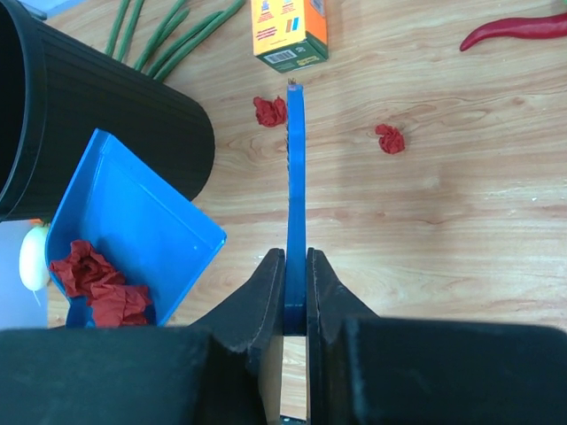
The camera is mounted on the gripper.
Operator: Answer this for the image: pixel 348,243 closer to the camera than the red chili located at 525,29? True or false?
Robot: false
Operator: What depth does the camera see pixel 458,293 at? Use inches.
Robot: 15.8 in
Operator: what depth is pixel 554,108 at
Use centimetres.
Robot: 36.2 cm
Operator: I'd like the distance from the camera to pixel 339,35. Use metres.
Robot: 0.475 m
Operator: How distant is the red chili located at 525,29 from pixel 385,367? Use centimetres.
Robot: 44.7 cm
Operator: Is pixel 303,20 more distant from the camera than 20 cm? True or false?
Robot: true
